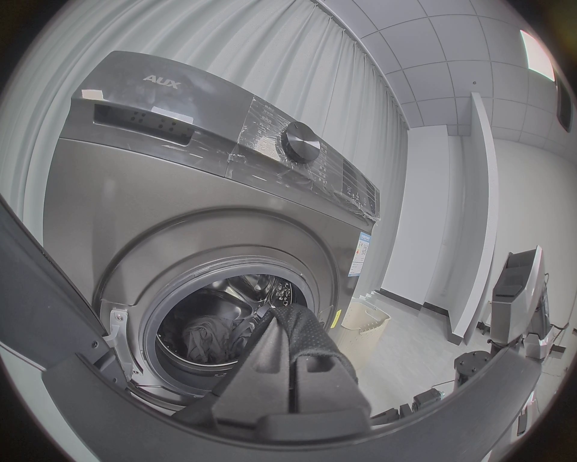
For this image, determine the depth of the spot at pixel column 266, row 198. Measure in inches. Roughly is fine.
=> 8 in.
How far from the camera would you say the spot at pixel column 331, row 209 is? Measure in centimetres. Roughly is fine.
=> 27 cm.
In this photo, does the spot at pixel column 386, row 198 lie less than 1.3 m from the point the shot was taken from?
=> No.
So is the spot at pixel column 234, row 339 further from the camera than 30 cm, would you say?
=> Yes.
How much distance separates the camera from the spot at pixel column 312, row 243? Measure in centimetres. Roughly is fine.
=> 27 cm.
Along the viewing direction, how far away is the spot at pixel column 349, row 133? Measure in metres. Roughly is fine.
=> 1.09 m.
